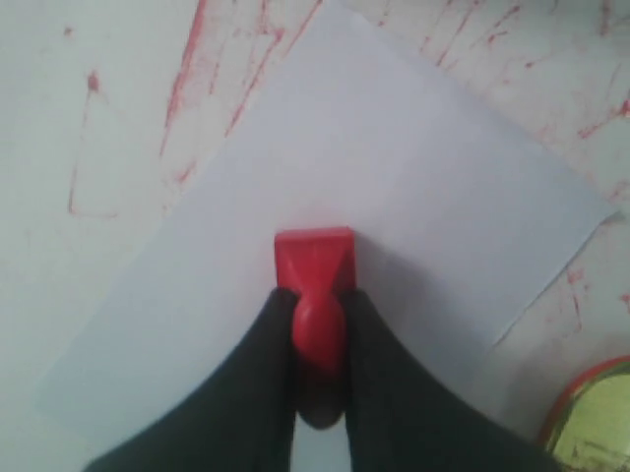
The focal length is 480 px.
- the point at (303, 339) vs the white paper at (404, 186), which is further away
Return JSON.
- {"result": "white paper at (404, 186)"}
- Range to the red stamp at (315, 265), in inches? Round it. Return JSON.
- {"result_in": 4}
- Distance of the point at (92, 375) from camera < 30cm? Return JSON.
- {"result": true}
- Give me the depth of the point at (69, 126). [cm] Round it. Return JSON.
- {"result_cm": 12}
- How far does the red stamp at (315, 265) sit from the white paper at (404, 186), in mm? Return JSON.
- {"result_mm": 34}
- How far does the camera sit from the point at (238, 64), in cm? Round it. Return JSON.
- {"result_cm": 12}
